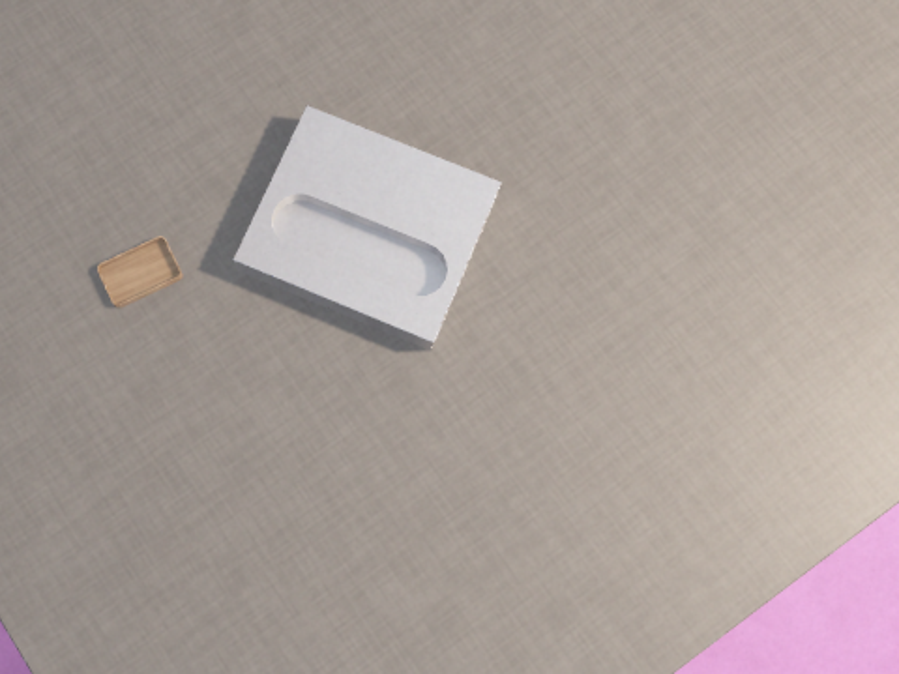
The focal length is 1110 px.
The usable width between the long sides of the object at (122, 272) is 45 mm.
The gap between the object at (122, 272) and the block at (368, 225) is 54 mm.
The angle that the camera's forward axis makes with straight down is 15°.
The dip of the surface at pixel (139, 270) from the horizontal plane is 0°.
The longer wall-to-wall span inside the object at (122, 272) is 70 mm.
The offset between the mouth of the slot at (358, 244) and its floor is 20 mm.
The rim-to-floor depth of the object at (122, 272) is 8 mm.
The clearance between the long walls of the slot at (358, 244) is 54 mm.
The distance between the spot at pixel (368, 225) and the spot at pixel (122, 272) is 247 mm.
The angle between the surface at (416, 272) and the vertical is 90°.
